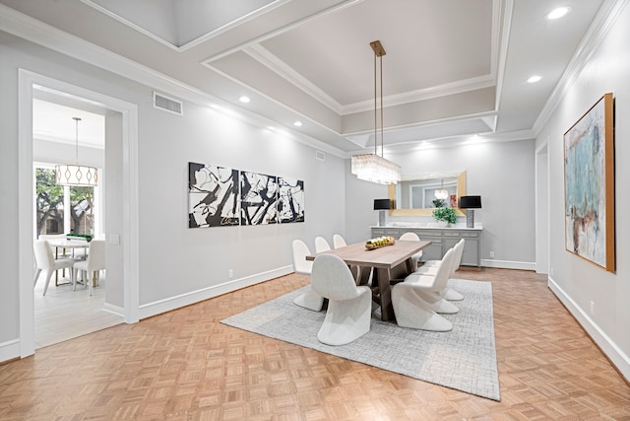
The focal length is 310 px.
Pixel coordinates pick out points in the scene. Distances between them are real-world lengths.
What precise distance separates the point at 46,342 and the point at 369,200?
6.39 metres

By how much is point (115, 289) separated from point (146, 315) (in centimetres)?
53

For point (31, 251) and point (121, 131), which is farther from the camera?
point (121, 131)

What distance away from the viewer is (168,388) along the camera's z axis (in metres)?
2.15

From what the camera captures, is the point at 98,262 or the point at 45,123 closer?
the point at 98,262

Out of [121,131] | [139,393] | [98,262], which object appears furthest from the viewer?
[98,262]

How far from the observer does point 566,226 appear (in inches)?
141

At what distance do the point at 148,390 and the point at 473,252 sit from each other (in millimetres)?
5977

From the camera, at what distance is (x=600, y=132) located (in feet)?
8.23

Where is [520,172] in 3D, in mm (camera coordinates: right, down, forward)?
(4131, -773, 6195)

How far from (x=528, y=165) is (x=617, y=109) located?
427 cm

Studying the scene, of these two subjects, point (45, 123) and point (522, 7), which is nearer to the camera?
point (522, 7)

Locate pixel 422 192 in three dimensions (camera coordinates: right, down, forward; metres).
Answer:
(2.49, -0.41, 7.10)

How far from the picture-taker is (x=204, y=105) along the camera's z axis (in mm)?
4316

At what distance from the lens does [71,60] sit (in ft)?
9.64

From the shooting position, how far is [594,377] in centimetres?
226

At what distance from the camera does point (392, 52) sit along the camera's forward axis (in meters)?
4.00

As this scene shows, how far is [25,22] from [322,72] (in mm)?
3268

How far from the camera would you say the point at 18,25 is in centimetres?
251

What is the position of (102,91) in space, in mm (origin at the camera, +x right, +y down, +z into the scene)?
(-2198, -1234, 3189)

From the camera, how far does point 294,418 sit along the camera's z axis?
184 cm

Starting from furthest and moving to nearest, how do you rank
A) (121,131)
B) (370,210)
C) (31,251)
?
(370,210) → (121,131) → (31,251)

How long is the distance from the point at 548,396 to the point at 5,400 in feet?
11.7
